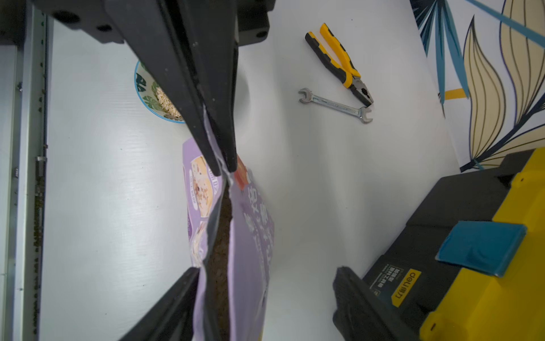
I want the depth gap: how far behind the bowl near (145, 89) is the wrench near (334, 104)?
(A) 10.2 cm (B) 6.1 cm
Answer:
(A) 10.2 cm
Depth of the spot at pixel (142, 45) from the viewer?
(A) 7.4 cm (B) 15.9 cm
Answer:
(A) 7.4 cm
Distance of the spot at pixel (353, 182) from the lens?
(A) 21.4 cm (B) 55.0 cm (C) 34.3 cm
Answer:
(C) 34.3 cm
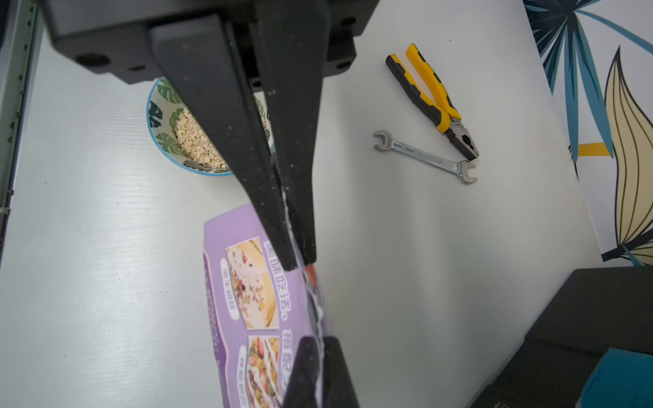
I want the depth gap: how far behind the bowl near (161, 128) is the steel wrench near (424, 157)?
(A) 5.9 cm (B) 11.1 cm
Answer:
(B) 11.1 cm
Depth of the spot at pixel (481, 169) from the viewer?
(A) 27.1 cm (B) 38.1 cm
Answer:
(B) 38.1 cm
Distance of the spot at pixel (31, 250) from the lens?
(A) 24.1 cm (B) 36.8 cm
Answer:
(A) 24.1 cm
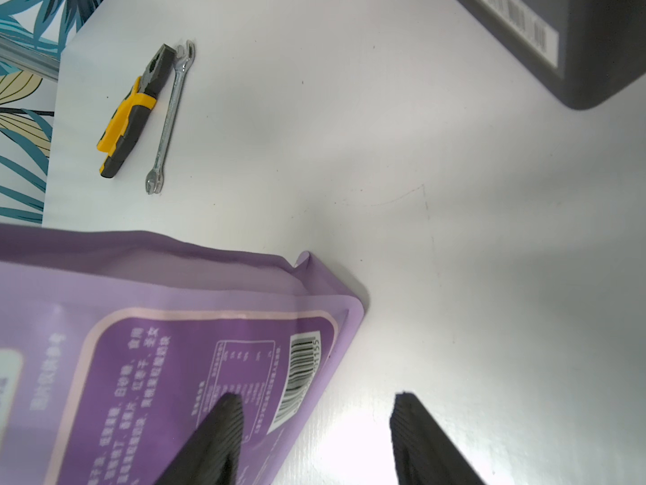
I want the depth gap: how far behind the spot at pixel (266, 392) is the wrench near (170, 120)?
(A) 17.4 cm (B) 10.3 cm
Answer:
(A) 17.4 cm
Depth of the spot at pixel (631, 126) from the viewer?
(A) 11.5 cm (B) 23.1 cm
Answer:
(A) 11.5 cm
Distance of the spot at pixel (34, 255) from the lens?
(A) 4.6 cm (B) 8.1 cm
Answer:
(B) 8.1 cm
